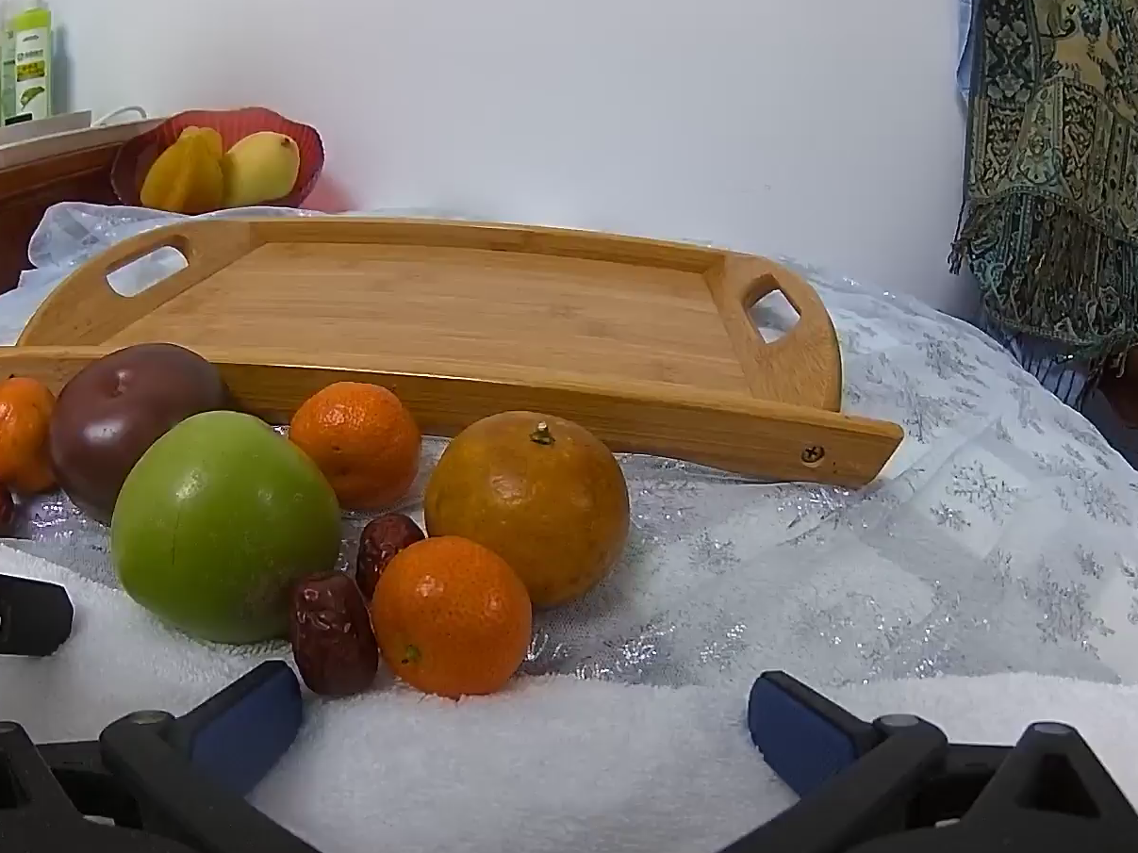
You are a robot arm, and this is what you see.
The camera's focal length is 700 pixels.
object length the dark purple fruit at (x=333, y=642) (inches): 1.1
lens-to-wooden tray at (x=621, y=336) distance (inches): 12.4
